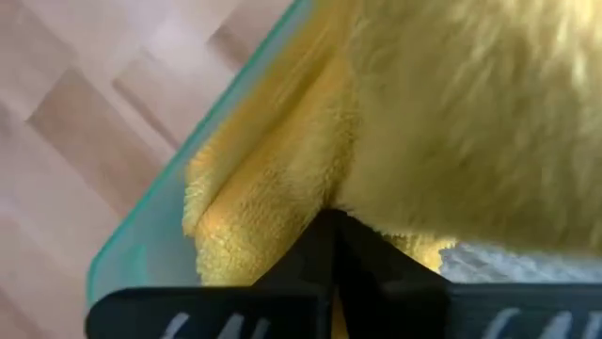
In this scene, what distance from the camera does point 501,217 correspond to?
91mm

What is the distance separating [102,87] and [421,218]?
0.16 meters

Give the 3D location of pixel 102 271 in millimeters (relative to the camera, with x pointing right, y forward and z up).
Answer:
(-105, 157, -52)

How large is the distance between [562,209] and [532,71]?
1.59 inches

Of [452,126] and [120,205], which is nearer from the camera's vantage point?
[452,126]

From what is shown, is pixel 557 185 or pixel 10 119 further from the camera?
pixel 10 119

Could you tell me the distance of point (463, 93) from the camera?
3.56 inches

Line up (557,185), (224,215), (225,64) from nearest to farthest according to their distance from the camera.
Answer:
(557,185) → (224,215) → (225,64)

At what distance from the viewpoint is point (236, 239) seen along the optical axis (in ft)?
0.35

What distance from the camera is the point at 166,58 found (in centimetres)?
14.6

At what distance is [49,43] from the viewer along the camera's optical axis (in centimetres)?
14.9

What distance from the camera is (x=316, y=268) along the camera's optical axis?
64 mm

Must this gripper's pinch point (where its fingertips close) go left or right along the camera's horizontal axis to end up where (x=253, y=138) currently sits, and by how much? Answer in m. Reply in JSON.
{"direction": "left", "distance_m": 0.030}

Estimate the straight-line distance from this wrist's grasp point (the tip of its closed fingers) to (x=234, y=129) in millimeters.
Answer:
51

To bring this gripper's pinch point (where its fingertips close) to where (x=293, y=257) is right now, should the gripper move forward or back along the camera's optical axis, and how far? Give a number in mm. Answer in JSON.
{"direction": "back", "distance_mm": 40}

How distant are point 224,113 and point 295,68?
0.05 meters

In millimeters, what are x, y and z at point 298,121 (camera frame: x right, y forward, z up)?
(-2, 106, 17)

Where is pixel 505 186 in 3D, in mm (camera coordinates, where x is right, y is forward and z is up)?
(59, 90, -5)

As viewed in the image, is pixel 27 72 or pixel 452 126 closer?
pixel 452 126

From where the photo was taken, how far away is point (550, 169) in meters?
0.09

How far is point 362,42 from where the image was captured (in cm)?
10.2

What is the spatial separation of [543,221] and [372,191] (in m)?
0.05

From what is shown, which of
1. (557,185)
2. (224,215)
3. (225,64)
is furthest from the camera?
(225,64)

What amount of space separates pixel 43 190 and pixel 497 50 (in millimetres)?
207

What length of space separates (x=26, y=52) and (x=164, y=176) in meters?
0.09

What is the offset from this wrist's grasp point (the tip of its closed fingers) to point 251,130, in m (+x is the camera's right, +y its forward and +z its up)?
(-0.030, 0.004, 0.034)

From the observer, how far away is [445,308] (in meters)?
0.04
